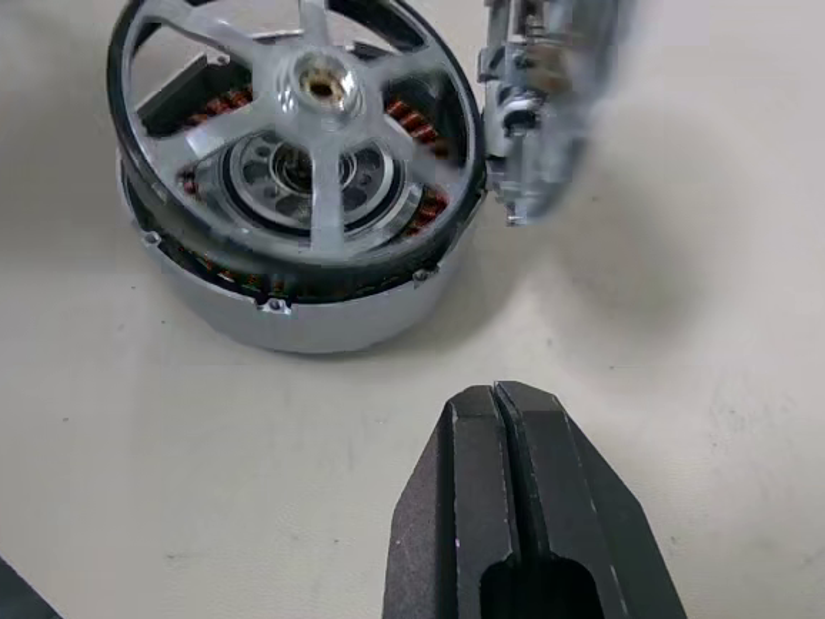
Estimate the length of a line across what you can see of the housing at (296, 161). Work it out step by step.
Real size ≈ 7.8 cm
Edges: (296, 29), (296, 353)
Apparent size = 353 - 29 = 324 px
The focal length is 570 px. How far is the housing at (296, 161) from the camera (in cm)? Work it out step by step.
Distance = focal length * real size / apparent size = 570 * 7.8 / 324 = 13.7 cm
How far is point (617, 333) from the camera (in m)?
0.171
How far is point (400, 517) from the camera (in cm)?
7.0
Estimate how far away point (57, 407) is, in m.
0.137
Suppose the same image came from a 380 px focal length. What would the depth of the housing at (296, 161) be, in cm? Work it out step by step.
Distance = focal length * real size / apparent size = 380 * 7.8 / 324 = 9.1 cm
